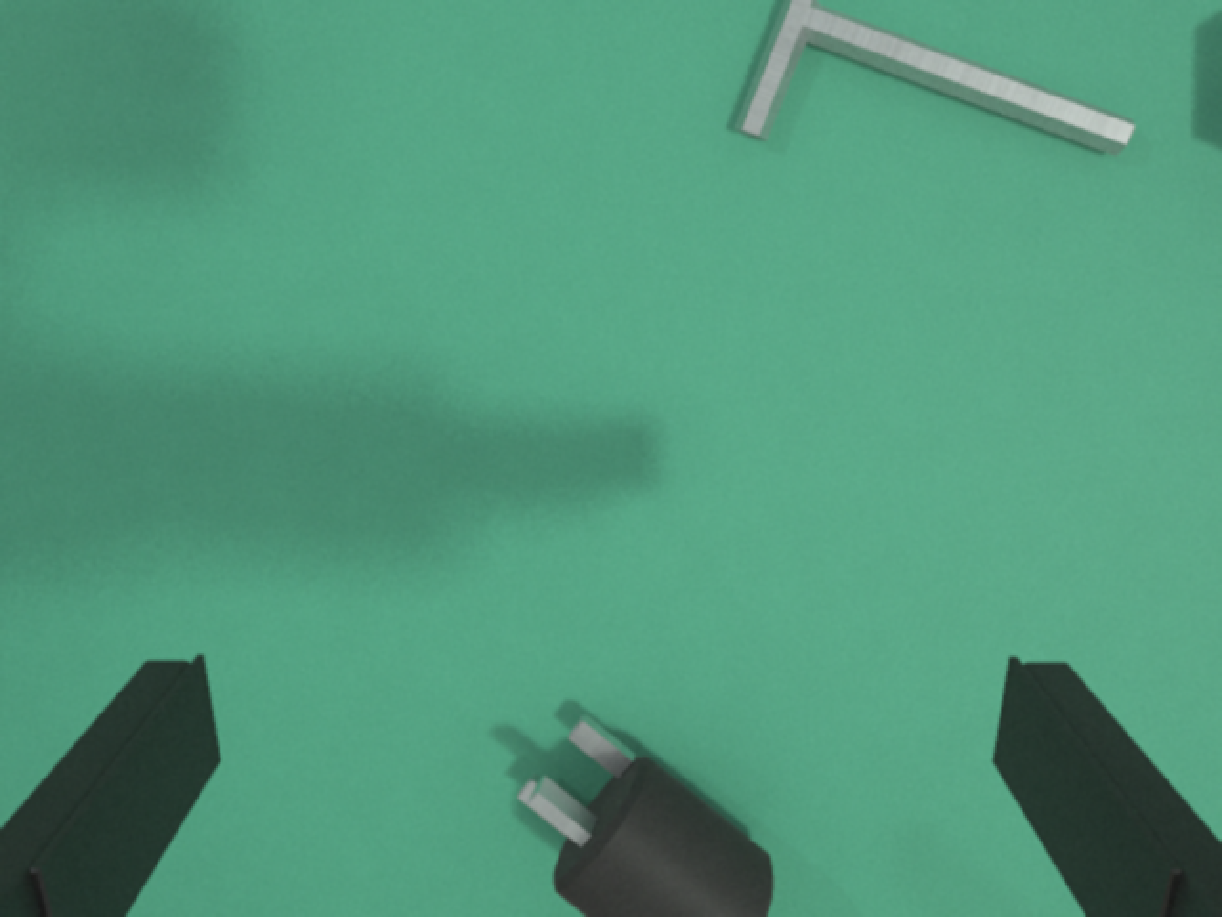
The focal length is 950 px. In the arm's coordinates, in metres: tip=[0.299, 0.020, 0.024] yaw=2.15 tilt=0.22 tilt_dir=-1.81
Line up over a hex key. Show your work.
Hex key: pixel (919, 69)
Going straight down, the gripper lands at: (679, 509)
Error right in the picture ≈ 0.051 m
Error up in the picture ≈ 0.102 m
Picture right, in the arm's axes = (cos(yaw), sin(yaw)) = (cos(2.15), sin(2.15)) = (-0.547, 0.837)
Picture up, in the arm's axes = (-sin(yaw), cos(yaw)) = (-0.837, -0.547)
Move = error right * picture right + error up * picture up = 0.051 * (-0.547, 0.837) + 0.102 * (-0.837, -0.547) = (-0.113, -0.013) m
New position = tip + move = (0.299, 0.020) + (-0.113, -0.013) = (0.186, 0.007) m
Distance to move = sqrt((-0.113)^2 + (-0.013)^2) = 0.114 m
Lined up already (within 0.02 m)? 0.114 >= 0.02, so no
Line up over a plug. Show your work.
Plug: pixel (648, 843)
Going straight down, the gripper lands at: (679, 509)
Error right in the picture ≈ -0.002 m
Error up in the picture ≈ -0.071 m
Picture right, in the arm's axes = (cos(yaw), sin(yaw)) = (cos(2.15), sin(2.15)) = (-0.547, 0.837)
Picture up, in the arm's axes = (-sin(yaw), cos(yaw)) = (-0.837, -0.547)
Move = error right * picture right + error up * picture up = -0.002 * (-0.547, 0.837) + (-0.071) * (-0.837, -0.547) = (0.061, 0.037) m
New position = tip + move = (0.299, 0.020) + (0.061, 0.037) = (0.360, 0.057) m
Distance to move = sqrt(0.061^2 + 0.037^2) = 0.071 m
Lined up already (within 0.02 m)? 0.071 >= 0.02, so no
